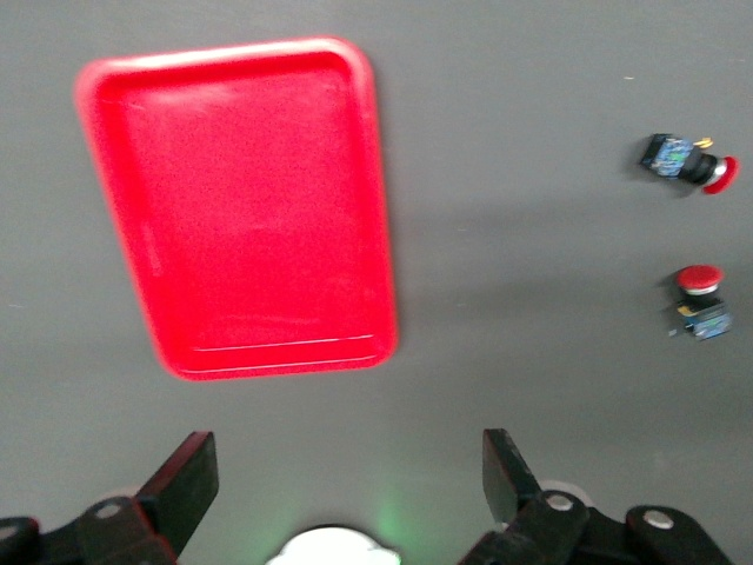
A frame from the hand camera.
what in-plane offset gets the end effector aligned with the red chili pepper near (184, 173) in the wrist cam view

not in frame

In the gripper's frame of reference, is the red tray near (247, 212) up or down from the jaws' axis, and how much?

11.3 cm up

